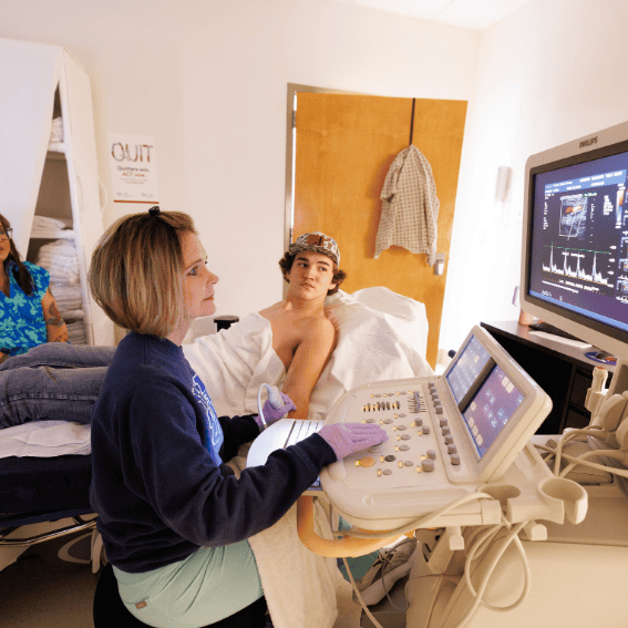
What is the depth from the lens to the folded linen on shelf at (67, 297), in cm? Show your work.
Opposite edges: (49, 288), (81, 288)
Actual span across the view ≈ 18.7 cm
Span in pixels = 81 − 49 = 32 px
Focal length ≈ 440 px
Distance from the camera = focal length × actual span ÷ span in pixels = 440 × 18.7 ÷ 32 = 257.1 cm
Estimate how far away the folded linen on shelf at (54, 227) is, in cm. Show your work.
Opposite edges: (30, 233), (73, 235)
Actual span across the view ≈ 24.3 cm
Span in pixels = √((73 − 30)² + (235 − 233)²) = 43 px
Distance from the camera = focal length × actual span ÷ span in pixels = 440 × 24.3 ÷ 43 = 248.7 cm
